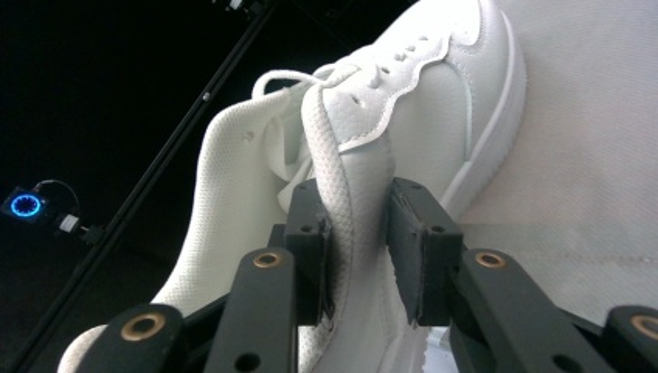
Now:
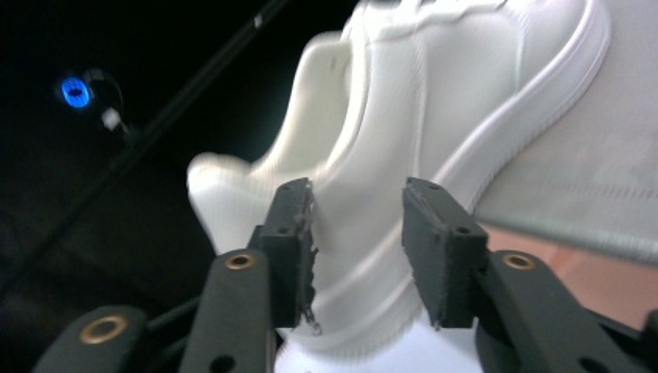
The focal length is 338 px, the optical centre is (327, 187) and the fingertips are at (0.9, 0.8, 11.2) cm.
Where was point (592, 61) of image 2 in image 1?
[520, 104]
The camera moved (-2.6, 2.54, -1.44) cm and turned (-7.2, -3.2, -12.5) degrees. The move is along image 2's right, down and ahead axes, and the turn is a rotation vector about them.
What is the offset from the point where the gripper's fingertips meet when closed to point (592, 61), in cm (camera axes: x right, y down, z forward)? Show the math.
In image 1: (520, 104)
Lens distortion: small
Corrected for the turn = (520, 104) rotated by (7.2, 3.2, 12.5) degrees = (572, 104)
Shift in y = 104 - 61 = 43 px
Pixels from centre = 104 - 187 = -83 px
Depth = (focal length * move down - pixels from centre * move ahead) / shift = (338 * 2.54 - (-83) * (-1.44)) / 43 = (858.52 - 119.52) / 43 = 739 / 43 = 17.2 cm
Right of the camera = (x - centre x) * depth / focal length = (592 - 327) * 17.2 / 338 = 13.5 cm
Down from the camera = (y - centre y) * depth / focal length = (61 - 187) * 17.2 / 338 = -6.4 cm
From the fingertips = (right, down, depth) - fingertips = (13.5, -6.4, 17.2) - (0.9, 0.8, 11.2) = (12.6, -7.2, 6.0) cm
Between the fingers? no
